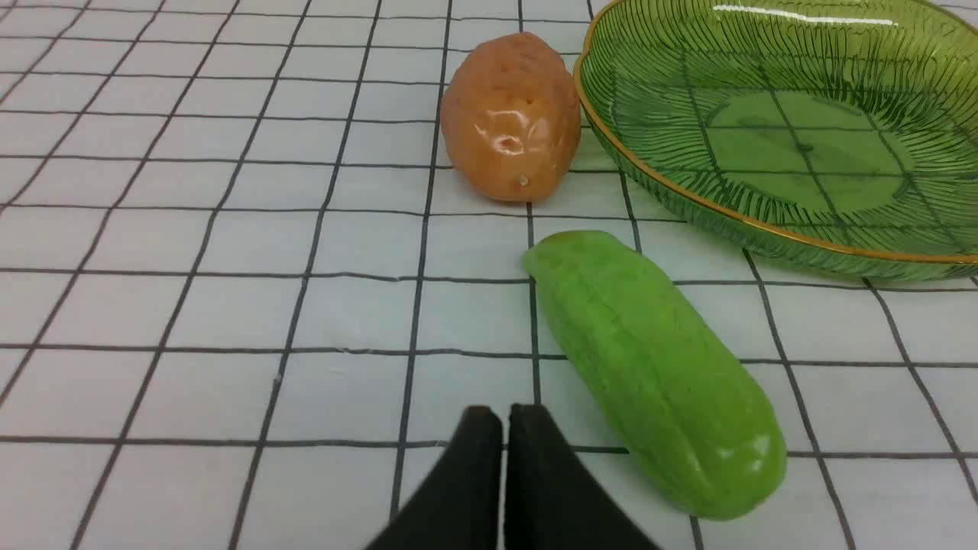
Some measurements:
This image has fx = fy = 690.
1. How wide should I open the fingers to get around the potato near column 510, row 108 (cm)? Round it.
6 cm
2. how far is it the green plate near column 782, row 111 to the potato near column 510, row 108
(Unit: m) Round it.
0.19 m
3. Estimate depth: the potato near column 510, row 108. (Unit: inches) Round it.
11 in
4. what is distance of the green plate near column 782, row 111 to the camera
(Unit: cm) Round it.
39 cm
